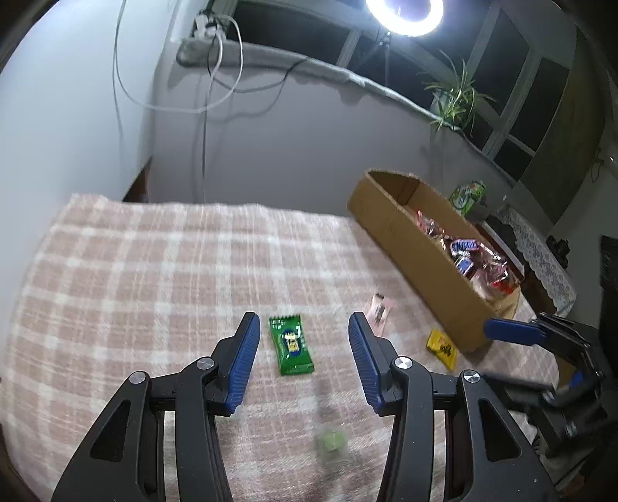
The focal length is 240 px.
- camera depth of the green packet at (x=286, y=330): 16.6 cm
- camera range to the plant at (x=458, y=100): 49.7 cm
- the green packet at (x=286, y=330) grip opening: 2.1 cm
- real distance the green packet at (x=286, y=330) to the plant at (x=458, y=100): 79.7 cm
